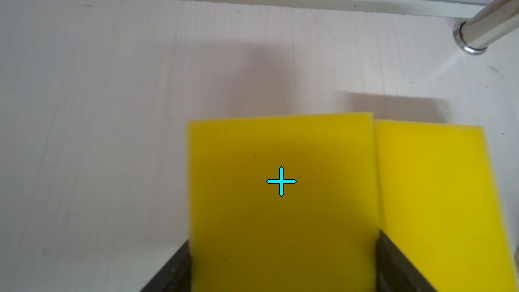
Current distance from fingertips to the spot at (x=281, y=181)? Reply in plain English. I estimate 0.033m.
